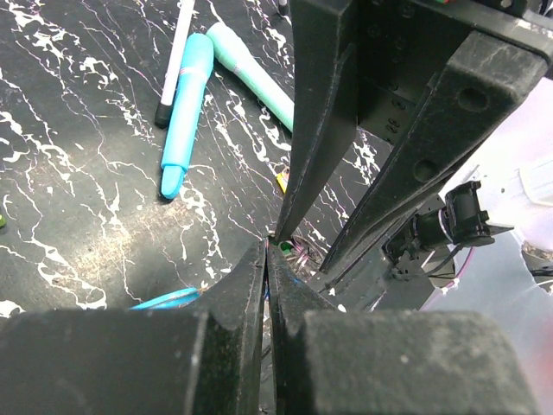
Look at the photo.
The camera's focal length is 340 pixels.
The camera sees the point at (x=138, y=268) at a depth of 0.368 m.
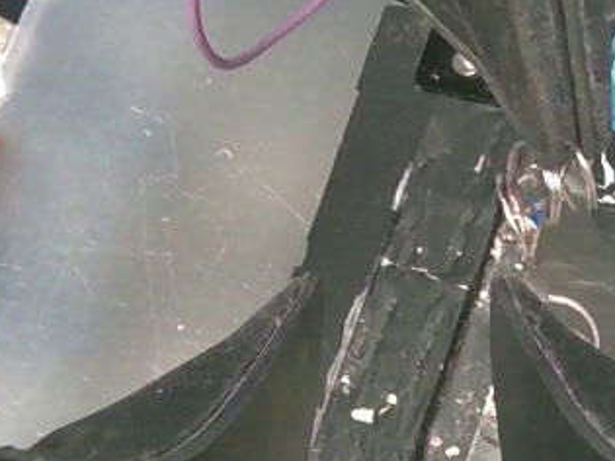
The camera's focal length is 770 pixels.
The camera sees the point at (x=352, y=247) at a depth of 0.491 m.
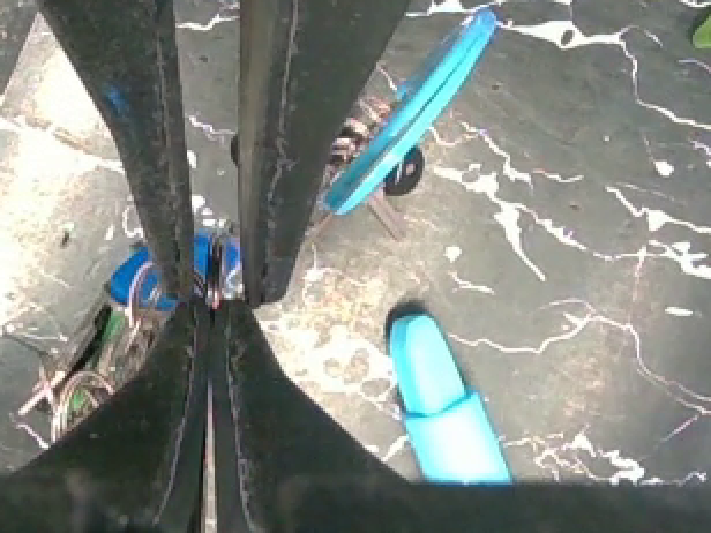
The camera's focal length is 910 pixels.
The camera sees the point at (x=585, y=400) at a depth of 0.399 m.
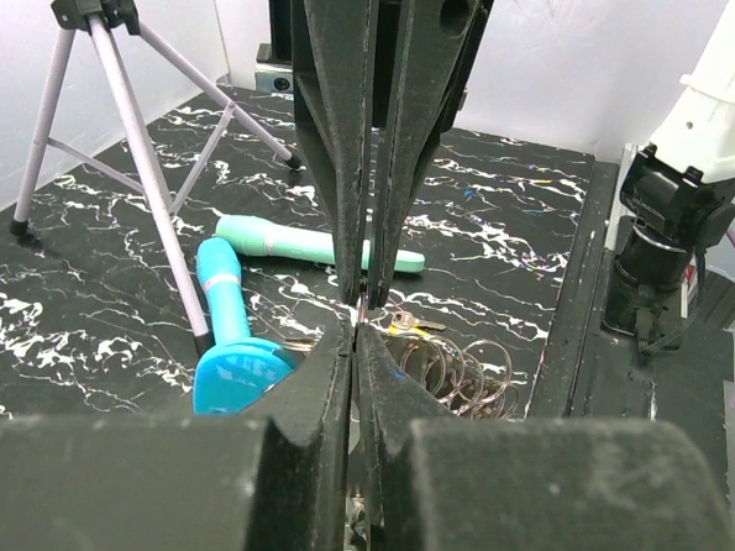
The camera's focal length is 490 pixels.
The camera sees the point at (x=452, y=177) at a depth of 0.680 m.
